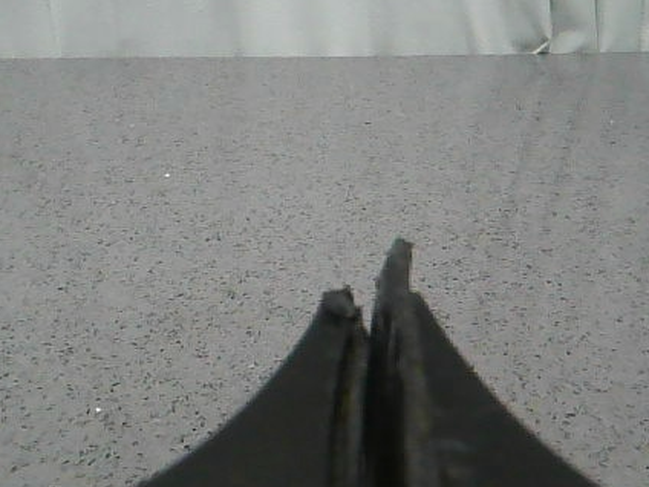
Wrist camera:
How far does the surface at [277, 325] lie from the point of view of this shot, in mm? around 413 millimetres
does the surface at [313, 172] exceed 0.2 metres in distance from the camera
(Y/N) Y
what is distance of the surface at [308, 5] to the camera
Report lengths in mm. around 778 millimetres
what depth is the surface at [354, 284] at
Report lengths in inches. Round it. around 17 inches
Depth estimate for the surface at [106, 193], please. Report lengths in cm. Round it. around 54 centimetres
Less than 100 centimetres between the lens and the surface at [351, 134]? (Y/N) Y
